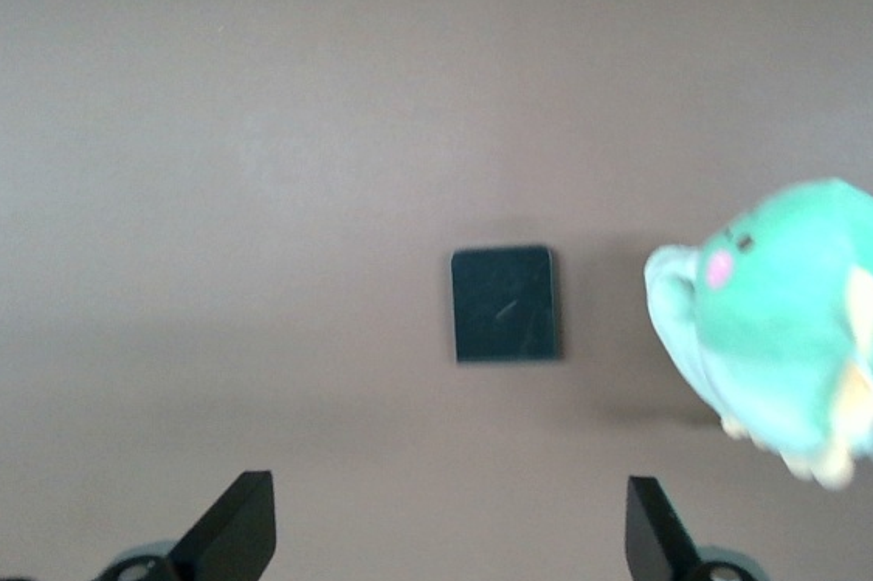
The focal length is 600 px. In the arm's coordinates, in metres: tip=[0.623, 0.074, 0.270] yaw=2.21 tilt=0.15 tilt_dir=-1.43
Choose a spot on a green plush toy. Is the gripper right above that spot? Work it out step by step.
Green plush toy: at (810, 324)
Going straight down, the gripper lands at: (528, 338)
Offset right in the picture ≈ 0.129 m
Offset up in the picture ≈ 0.033 m
Picture right, in the arm's axes = (cos(yaw), sin(yaw)) = (cos(2.21), sin(2.21)) = (-0.597, 0.803)
Picture up, in the arm's axes = (-sin(yaw), cos(yaw)) = (-0.803, -0.597)
Move = offset right × picture right + offset up × picture up = 0.129 × (-0.597, 0.803) + 0.033 × (-0.803, -0.597) = (-0.104, 0.084) m
Target = tip + move = (0.623, 0.074) + (-0.104, 0.084) = (0.519, 0.158) m
Length of the move = √((-0.104)² + 0.084²) = 0.134 m
Lined up (within 0.02 m)? 0.134 ≥ 0.02, so no
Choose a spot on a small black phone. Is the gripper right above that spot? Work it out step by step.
Small black phone: at (504, 305)
Going straight down, the gripper lands at: (528, 338)
Offset right in the picture ≈ -0.016 m
Offset up in the picture ≈ 0.023 m
Picture right, in the arm's axes = (cos(yaw), sin(yaw)) = (cos(2.21), sin(2.21)) = (-0.597, 0.803)
Picture up, in the arm's axes = (-sin(yaw), cos(yaw)) = (-0.803, -0.597)
Move = offset right × picture right + offset up × picture up = -0.016 × (-0.597, 0.803) + 0.023 × (-0.803, -0.597) = (-0.009, -0.027) m
Target = tip + move = (0.623, 0.074) + (-0.009, -0.027) = (0.614, 0.047) m
Length of the move = √((-0.009)² + (-0.027)²) = 0.028 m
Lined up (within 0.02 m)? 0.028 ≥ 0.02, so no
